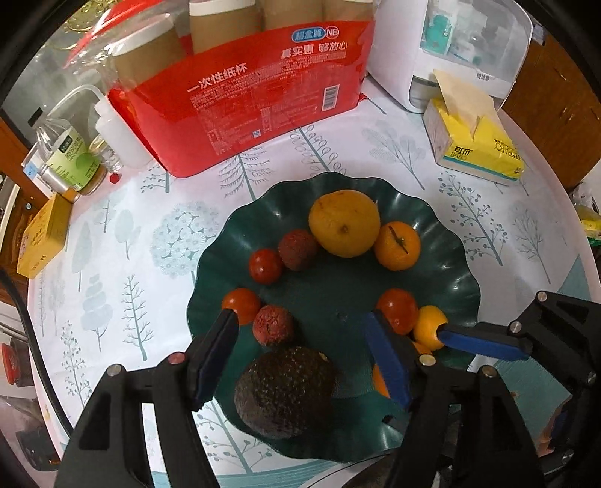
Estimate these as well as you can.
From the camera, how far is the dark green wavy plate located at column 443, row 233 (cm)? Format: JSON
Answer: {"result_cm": 17.6}
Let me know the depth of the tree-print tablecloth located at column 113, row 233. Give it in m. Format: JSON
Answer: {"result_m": 0.230}
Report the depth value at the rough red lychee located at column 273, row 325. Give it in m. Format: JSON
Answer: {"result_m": 0.153}
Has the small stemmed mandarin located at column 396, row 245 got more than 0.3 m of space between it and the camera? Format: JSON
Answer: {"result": false}
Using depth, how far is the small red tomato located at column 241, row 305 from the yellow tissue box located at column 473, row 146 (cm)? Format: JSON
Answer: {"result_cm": 29.1}
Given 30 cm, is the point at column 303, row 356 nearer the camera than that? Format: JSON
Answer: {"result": true}
